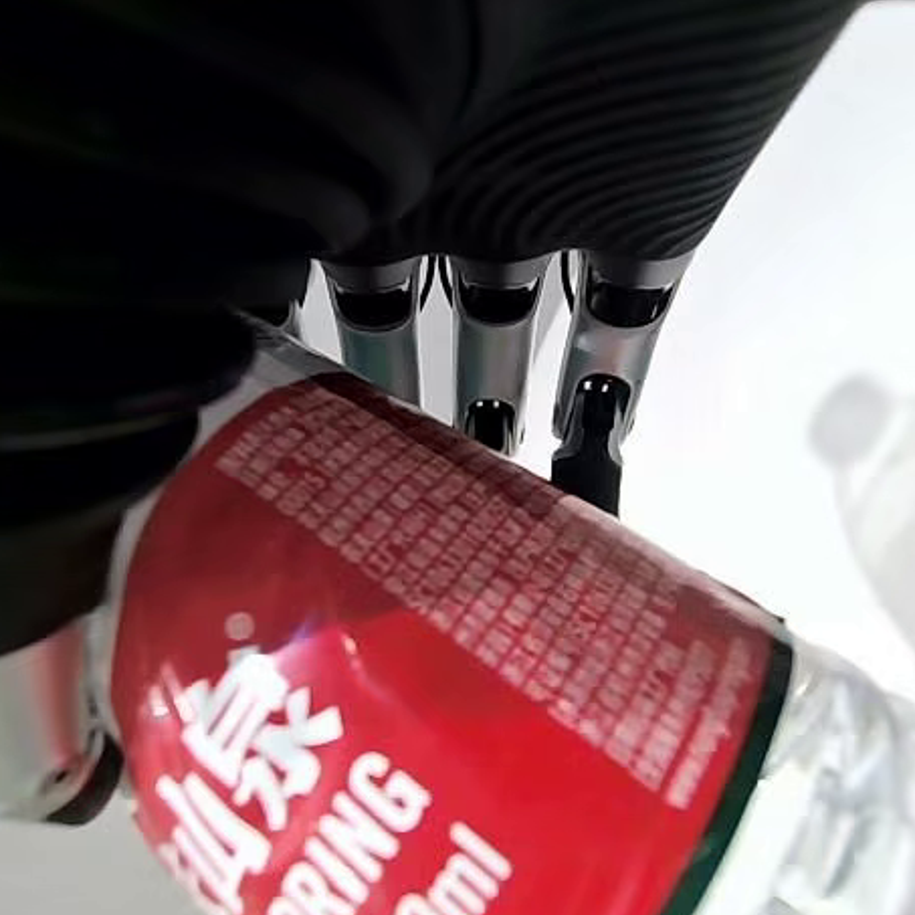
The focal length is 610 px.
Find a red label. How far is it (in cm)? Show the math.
Location: (423, 697)
Opposite edges: (130, 567), (688, 861)
Size in pixels = sqrt((688 - 130)^2 + (861 - 567)^2) = 631 px
Real size: about 6.8 cm
Distance = focal length * real size / size in pixels = 610 * 6.8 / 631 = 6.6 cm
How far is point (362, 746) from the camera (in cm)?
6.4
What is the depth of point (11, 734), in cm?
6.8
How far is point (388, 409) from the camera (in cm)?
8.8
